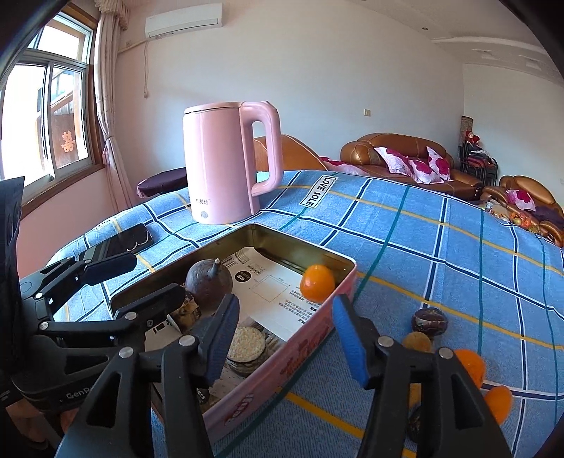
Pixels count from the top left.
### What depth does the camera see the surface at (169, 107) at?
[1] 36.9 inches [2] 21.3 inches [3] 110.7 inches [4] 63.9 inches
4

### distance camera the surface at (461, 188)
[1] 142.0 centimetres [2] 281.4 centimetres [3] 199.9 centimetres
3

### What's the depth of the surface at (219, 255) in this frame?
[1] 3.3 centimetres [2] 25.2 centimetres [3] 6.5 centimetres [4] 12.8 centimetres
2

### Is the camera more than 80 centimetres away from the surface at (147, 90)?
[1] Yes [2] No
1

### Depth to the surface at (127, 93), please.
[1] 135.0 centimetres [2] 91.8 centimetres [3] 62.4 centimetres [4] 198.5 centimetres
1

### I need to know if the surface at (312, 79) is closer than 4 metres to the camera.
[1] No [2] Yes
2

